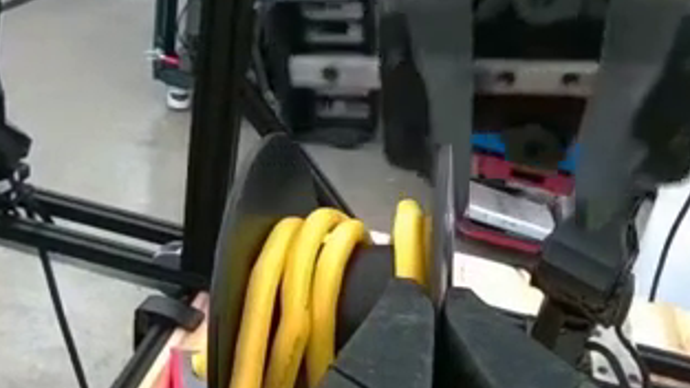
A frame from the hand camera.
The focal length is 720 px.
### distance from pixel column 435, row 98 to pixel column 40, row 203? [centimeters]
65.0 centimeters

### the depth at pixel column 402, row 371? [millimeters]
76 millimeters

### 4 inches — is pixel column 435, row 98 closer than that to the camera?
no

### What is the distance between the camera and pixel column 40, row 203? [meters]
0.763 meters

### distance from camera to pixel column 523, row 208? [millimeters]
2274 millimeters

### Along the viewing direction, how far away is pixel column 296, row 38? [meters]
0.247 meters

